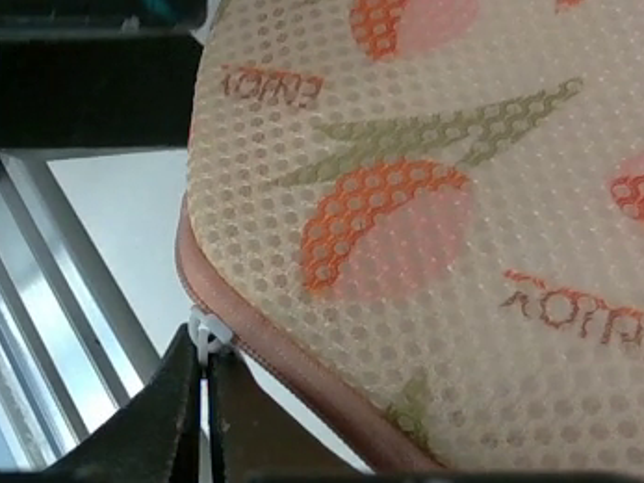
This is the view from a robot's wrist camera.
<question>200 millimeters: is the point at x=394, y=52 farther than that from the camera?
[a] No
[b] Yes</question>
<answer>a</answer>
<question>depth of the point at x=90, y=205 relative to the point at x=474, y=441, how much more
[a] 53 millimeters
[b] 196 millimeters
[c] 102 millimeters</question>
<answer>b</answer>
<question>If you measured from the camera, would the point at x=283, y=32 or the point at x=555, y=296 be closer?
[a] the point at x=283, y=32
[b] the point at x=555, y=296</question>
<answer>b</answer>
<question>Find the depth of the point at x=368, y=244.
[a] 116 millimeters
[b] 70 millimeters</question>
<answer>a</answer>
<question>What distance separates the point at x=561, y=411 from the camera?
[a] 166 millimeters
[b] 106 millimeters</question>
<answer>b</answer>
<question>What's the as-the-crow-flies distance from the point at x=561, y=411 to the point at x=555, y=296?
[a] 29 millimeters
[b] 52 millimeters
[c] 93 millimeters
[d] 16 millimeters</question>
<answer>d</answer>
